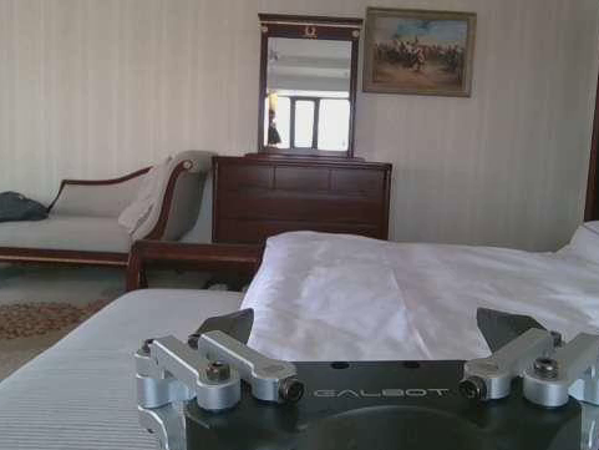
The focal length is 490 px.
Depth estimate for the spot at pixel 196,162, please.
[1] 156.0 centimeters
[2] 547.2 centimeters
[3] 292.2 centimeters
3
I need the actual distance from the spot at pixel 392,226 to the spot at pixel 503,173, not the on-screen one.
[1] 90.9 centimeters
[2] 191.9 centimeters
1
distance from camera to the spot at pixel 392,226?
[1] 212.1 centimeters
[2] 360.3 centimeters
2
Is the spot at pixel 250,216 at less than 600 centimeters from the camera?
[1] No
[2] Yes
2
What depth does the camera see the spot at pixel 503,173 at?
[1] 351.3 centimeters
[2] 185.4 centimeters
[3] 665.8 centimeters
1
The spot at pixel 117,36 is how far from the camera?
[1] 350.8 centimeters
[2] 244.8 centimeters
1
